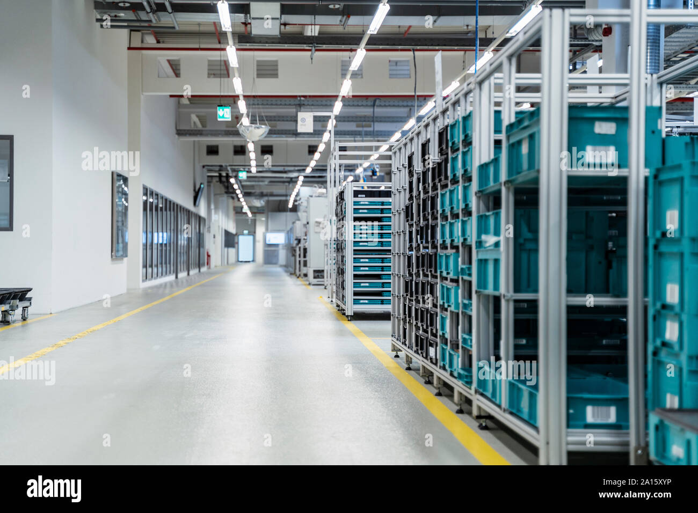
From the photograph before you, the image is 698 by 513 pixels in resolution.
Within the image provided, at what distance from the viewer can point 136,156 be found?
17.8m

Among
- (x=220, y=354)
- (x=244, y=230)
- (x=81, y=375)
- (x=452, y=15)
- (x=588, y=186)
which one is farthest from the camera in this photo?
(x=244, y=230)

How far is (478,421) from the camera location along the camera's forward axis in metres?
4.32

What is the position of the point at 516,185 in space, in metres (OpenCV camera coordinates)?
(1.03, -0.43, 3.59)

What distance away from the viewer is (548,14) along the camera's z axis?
10.3 ft

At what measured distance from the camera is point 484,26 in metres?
17.0

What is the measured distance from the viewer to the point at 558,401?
123 inches

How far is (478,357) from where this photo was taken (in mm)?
4199

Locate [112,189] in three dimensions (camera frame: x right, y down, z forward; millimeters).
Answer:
(-6047, -1709, 14906)

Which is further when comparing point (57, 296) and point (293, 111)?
point (293, 111)

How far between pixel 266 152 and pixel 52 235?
61.4 feet

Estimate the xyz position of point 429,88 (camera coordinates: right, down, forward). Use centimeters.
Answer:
(244, -512, 1773)

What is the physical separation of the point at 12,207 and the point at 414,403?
8.98 meters

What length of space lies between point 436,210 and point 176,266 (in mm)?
22485

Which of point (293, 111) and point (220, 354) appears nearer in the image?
point (220, 354)

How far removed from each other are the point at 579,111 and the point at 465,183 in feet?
4.26

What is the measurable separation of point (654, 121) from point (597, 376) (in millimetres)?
1820

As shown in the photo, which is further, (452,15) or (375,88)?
(375,88)

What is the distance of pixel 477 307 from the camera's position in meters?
4.22

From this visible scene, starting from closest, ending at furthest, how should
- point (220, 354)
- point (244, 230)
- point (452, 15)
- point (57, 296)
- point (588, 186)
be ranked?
1. point (588, 186)
2. point (220, 354)
3. point (57, 296)
4. point (452, 15)
5. point (244, 230)

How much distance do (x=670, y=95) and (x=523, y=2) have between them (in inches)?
198

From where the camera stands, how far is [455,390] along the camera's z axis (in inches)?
187
